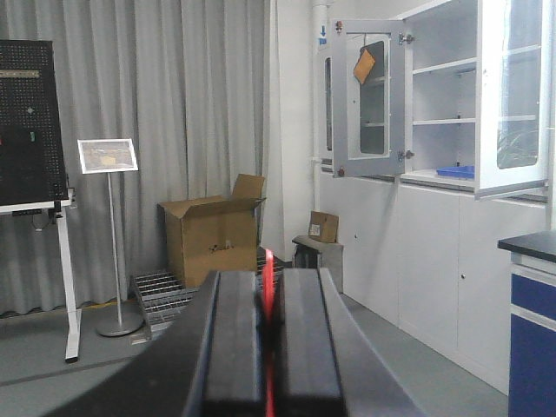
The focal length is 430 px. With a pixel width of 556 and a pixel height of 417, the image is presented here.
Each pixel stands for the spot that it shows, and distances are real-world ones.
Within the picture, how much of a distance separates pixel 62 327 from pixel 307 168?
6.589 ft

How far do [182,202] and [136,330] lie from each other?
92.2 centimetres

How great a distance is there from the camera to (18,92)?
2.066m

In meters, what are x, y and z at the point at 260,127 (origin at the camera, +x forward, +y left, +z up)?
(3.286, 0.056, 0.480)

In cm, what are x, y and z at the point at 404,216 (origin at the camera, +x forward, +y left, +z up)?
(236.7, -75.7, -15.1)

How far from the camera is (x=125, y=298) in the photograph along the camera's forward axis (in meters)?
2.977

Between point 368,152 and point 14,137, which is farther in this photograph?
point 368,152

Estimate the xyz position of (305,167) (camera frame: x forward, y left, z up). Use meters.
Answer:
(3.379, -0.301, 0.177)

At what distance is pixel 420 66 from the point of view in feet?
7.673

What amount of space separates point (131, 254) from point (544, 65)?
2.637m

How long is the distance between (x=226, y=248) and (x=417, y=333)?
120.9 cm

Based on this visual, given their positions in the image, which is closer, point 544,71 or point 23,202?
point 544,71

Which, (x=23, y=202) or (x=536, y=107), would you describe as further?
(x=23, y=202)

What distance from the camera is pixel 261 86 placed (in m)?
3.259

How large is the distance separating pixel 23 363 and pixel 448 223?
225.8 centimetres

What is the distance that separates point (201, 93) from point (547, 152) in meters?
2.244

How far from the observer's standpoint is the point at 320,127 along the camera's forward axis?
3.169m

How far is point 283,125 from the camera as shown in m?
3.290

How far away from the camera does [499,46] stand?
140.4cm

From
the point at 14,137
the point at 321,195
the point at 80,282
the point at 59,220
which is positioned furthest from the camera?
the point at 321,195

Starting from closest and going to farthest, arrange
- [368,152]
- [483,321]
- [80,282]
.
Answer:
[483,321] < [368,152] < [80,282]

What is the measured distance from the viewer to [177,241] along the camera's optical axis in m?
2.692

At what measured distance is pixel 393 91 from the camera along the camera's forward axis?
2.301 m
